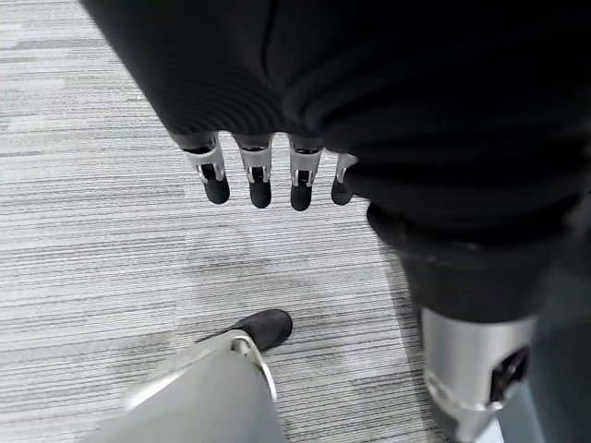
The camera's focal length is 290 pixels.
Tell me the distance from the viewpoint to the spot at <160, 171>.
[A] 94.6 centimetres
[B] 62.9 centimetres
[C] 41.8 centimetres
B
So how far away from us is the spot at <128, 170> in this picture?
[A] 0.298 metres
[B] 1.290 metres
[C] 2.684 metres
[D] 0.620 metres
D
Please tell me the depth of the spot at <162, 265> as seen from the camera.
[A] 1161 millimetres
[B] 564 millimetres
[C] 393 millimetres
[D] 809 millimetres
B
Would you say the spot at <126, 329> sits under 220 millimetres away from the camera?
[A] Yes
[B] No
B
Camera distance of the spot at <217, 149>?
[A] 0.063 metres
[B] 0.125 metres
B
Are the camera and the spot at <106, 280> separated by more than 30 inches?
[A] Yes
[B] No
B
